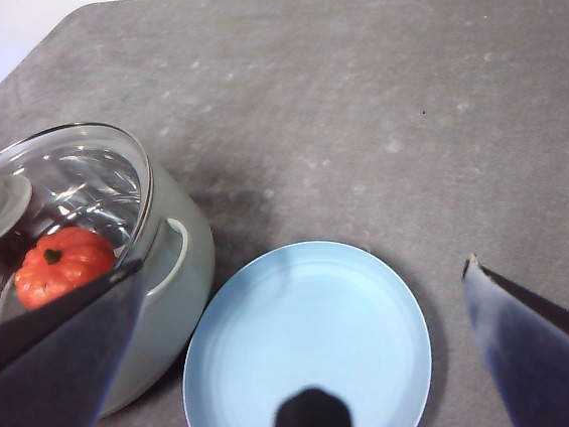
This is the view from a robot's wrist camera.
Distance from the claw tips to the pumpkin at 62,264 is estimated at 31.5 cm.
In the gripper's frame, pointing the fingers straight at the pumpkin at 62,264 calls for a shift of 19.9 cm left and 12.5 cm down.
